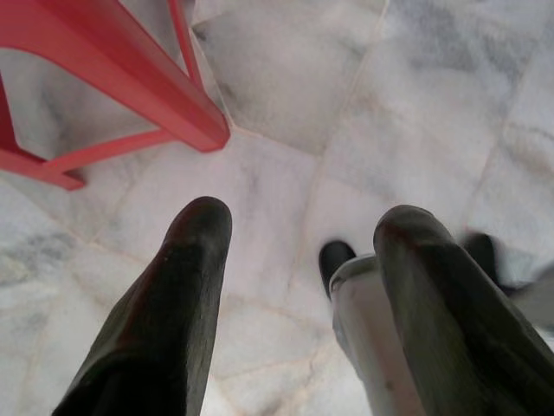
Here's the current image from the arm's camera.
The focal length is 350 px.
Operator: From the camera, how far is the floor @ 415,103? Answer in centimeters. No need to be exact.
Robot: 63 cm, roughly.
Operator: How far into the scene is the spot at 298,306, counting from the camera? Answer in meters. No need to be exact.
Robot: 0.63 m, roughly.
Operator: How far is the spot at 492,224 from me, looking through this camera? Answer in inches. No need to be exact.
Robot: About 24 in.
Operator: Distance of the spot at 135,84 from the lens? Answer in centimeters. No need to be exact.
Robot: Looks like 36 cm.
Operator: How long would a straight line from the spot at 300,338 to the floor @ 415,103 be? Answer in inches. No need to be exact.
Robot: Around 18 in.
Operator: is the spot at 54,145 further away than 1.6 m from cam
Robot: nope
